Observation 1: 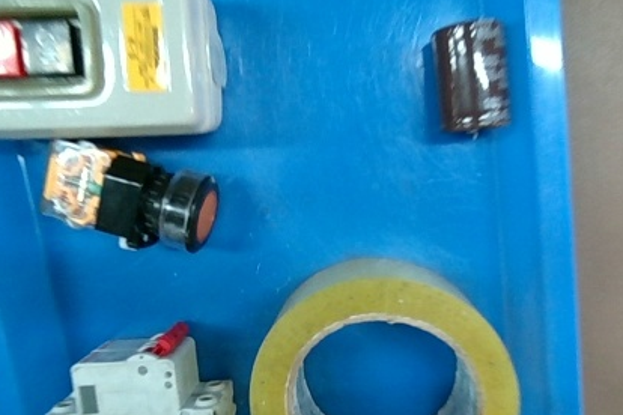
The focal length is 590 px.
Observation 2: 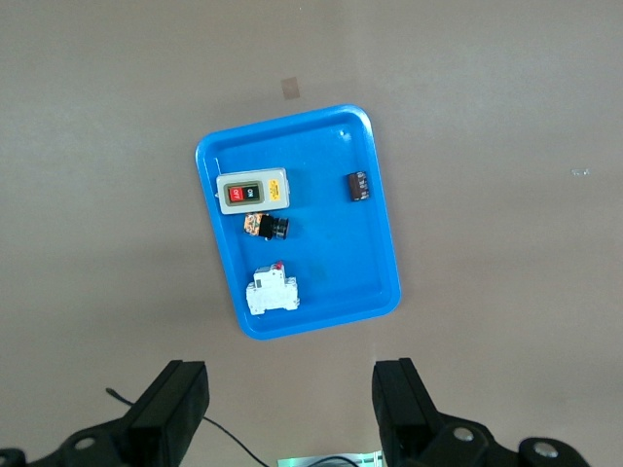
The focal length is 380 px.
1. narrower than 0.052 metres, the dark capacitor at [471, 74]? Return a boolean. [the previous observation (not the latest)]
true
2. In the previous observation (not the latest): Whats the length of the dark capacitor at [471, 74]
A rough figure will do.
Estimated 0.04 metres.
